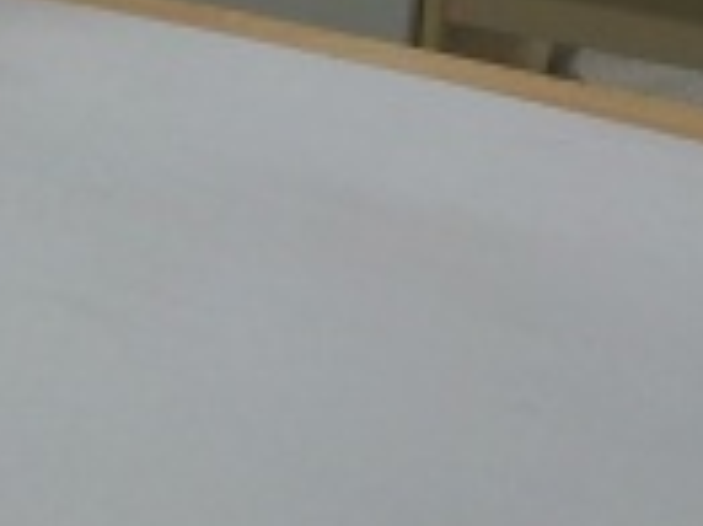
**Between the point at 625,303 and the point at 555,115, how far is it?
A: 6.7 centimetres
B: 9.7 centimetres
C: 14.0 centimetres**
C

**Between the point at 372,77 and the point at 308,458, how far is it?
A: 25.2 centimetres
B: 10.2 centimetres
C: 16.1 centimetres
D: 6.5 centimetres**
A

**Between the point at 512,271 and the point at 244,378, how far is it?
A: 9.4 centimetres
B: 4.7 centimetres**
A

